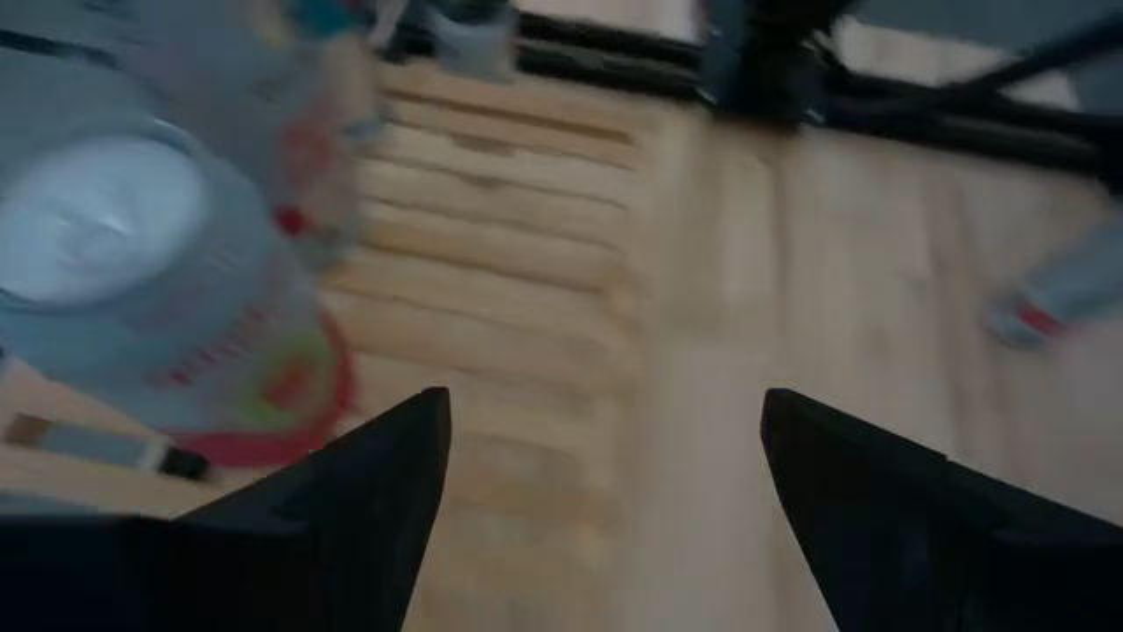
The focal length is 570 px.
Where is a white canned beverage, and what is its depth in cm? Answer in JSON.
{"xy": [162, 313], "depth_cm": 12.3}
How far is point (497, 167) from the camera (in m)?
0.294
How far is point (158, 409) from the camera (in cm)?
14.6
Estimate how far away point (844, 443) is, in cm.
8.1
